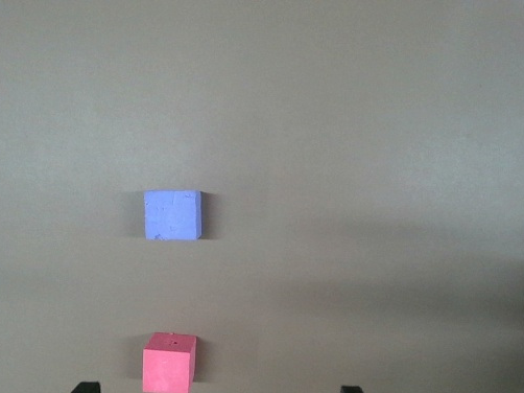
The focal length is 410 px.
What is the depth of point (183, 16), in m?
0.503
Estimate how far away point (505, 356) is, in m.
0.573
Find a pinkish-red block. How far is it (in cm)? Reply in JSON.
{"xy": [170, 352], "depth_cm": 51.5}
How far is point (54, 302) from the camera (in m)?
0.565
